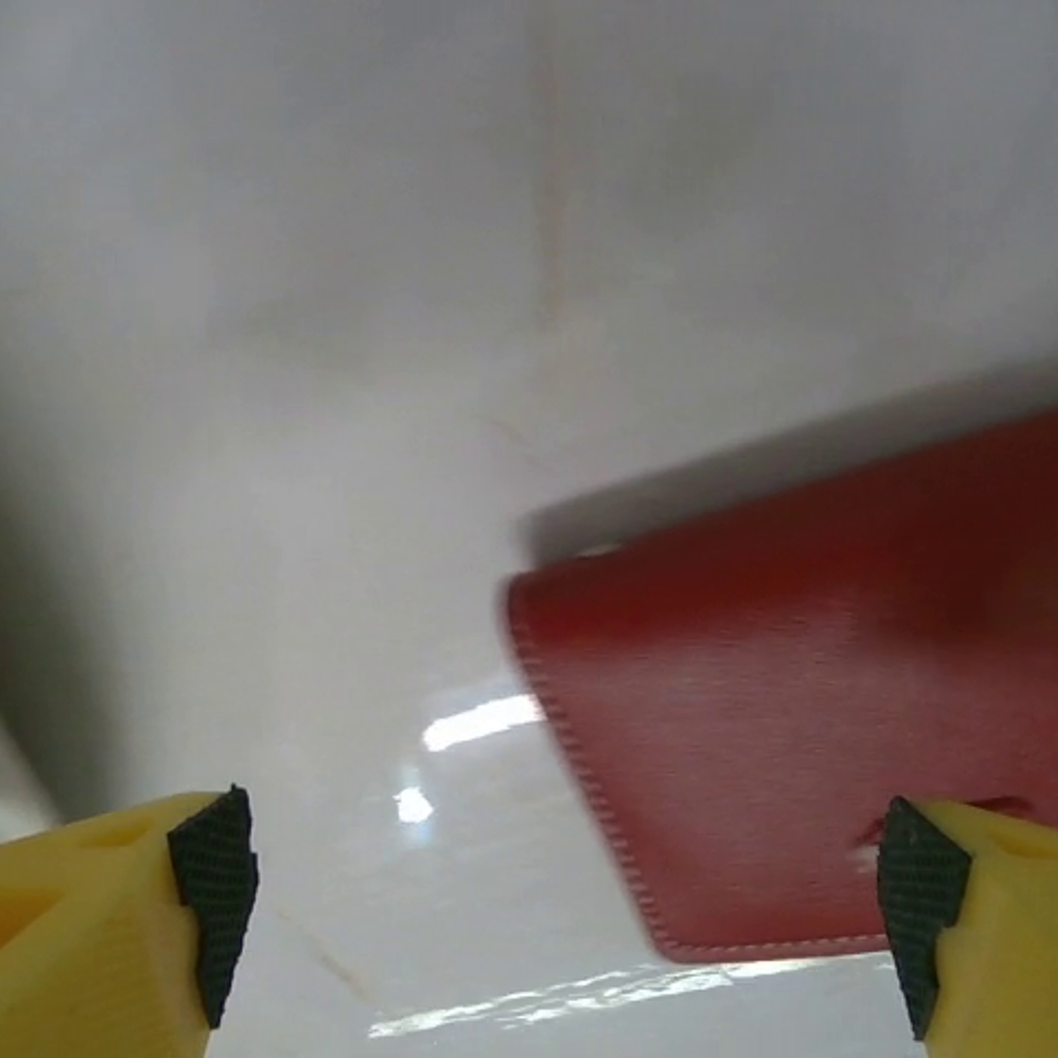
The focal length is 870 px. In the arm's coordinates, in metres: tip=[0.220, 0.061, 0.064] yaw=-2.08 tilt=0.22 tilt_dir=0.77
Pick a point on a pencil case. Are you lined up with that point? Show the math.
Pencil case: pixel (913, 706)
Going straight down, the gripper lands at: (618, 672)
Offset right in the image ≈ 0.041 m
Offset up in the image ≈ 0.001 m
Image right, in the arm's axes = (cos(yaw), sin(yaw)) = (cos(-2.08), sin(-2.08)) = (-0.487, -0.873)
Image up, in the arm's axes = (-sin(yaw), cos(yaw)) = (0.873, -0.487)
Move = offset right * image right + offset up * image up = 0.041 * (-0.487, -0.873) + 0.001 * (0.873, -0.487) = (-0.019, -0.036) m
Target = tip + move = (0.220, 0.061) + (-0.019, -0.036) = (0.201, 0.025) m
Length of the move = sqrt((-0.019)^2 + (-0.036)^2) = 0.041 m
Lined up (within 0.02 m)? 0.041 >= 0.02, so no
